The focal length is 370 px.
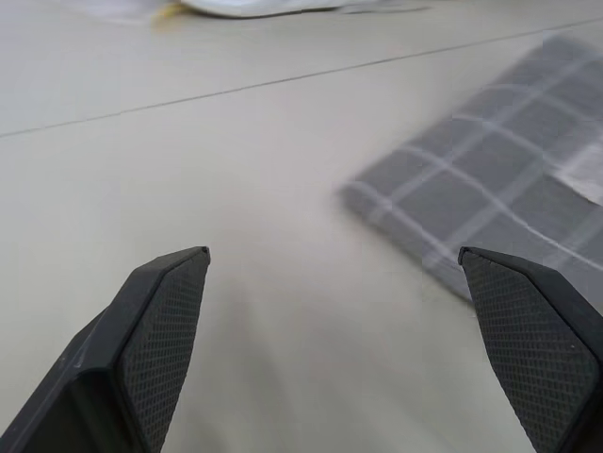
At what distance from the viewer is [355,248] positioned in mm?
167

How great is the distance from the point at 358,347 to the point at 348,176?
10.3cm

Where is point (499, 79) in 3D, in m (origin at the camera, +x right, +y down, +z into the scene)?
(0.158, -0.119, 0.294)

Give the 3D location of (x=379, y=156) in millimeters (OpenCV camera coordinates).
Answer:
(45, -42, 218)

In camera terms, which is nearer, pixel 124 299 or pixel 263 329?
pixel 124 299

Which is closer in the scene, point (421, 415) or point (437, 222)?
point (421, 415)

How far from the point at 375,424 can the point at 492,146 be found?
18.5 cm

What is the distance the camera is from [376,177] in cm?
20.4

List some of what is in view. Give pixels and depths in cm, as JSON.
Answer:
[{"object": "grid pouch", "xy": [491, 189], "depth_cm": 19.8}]

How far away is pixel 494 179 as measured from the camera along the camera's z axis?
0.20m

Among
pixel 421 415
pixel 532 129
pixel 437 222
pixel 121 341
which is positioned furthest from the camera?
pixel 532 129

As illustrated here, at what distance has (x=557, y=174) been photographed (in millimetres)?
209

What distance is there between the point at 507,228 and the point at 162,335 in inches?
6.54

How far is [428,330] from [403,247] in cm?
4.6

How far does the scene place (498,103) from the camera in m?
0.27

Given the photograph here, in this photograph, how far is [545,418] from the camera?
2.64 inches

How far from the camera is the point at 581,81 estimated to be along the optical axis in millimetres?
294

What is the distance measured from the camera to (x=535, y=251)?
168mm
